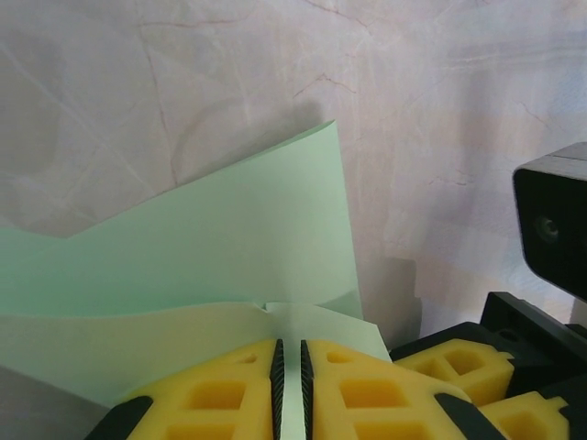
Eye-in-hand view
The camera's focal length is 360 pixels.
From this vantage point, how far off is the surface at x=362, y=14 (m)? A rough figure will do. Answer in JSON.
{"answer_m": 0.09}
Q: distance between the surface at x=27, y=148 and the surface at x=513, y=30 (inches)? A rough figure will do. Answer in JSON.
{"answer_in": 7}
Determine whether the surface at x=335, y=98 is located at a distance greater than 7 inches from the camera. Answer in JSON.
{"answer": false}
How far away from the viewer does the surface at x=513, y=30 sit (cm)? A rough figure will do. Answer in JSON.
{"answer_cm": 15}
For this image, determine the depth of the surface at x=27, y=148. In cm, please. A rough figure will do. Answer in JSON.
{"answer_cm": 5}
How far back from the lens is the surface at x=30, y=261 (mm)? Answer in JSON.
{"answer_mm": 54}
